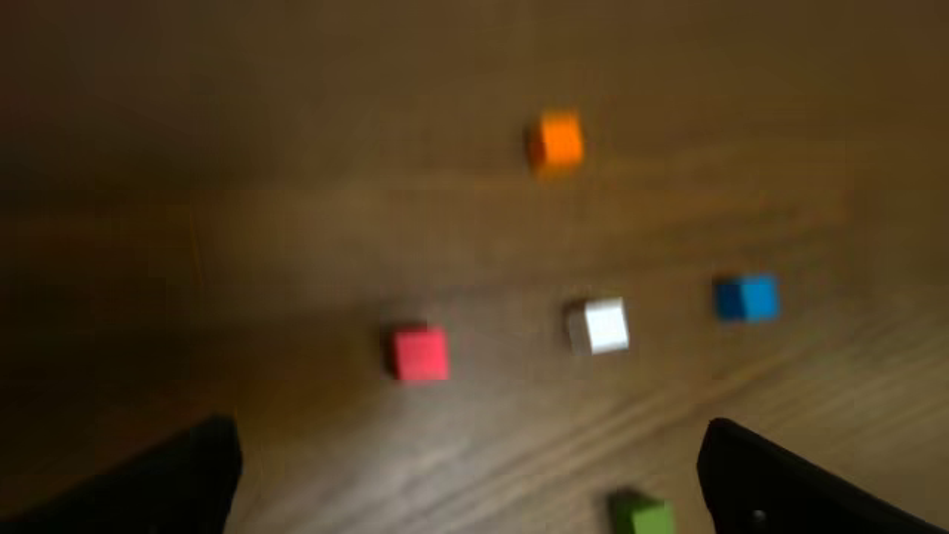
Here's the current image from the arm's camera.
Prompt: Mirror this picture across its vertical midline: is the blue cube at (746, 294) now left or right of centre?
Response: left

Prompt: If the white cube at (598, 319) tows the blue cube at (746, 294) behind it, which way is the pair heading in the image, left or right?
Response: left

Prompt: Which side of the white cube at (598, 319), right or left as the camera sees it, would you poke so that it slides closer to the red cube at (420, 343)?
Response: right

